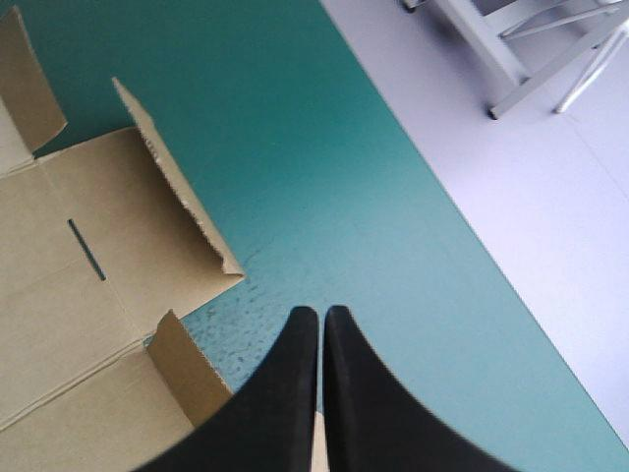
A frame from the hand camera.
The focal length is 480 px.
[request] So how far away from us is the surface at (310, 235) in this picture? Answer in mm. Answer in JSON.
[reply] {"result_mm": 509}
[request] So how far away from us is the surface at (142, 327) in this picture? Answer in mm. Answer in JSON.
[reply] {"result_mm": 412}
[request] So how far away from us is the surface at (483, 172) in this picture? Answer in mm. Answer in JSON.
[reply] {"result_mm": 1429}
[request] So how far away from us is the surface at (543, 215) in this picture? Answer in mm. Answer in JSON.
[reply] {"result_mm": 1448}
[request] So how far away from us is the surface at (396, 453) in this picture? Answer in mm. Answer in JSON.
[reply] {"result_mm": 63}
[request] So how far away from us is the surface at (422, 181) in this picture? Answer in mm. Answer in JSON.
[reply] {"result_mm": 599}
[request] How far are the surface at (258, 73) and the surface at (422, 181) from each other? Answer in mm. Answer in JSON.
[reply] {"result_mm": 235}
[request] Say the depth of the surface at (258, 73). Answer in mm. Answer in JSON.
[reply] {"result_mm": 563}
